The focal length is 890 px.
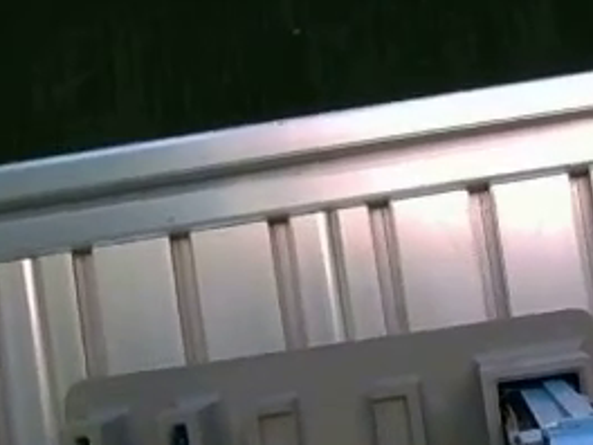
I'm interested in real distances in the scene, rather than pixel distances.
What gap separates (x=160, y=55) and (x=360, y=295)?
89.9 cm

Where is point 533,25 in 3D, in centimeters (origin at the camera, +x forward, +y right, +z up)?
(109.9, 29.9, 25.0)

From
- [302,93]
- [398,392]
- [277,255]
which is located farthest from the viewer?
[302,93]

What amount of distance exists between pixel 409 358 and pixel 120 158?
0.454ft

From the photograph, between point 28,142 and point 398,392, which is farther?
point 28,142

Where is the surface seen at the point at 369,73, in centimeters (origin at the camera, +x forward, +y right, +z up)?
(113.3, 9.4, 18.9)

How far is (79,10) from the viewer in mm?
1219

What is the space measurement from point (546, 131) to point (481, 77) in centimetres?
79.3

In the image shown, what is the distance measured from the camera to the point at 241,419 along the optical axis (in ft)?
1.121

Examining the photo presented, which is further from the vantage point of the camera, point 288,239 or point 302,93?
point 302,93

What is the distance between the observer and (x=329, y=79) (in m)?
1.142

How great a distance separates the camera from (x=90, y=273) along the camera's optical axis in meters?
0.372

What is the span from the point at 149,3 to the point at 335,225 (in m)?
0.917

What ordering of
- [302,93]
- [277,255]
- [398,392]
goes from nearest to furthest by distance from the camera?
[398,392] → [277,255] → [302,93]

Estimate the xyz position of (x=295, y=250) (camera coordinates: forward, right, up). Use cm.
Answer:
(35.3, 0.1, -1.1)

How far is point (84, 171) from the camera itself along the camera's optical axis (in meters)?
0.370

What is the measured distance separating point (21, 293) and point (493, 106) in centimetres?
19.9

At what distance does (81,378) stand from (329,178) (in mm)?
123

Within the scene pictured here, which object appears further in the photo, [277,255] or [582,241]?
[277,255]

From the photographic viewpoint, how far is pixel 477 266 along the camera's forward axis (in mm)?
339

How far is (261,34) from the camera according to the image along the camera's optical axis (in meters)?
1.167

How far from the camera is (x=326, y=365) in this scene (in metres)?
0.340

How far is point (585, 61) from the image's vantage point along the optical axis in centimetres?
108.2
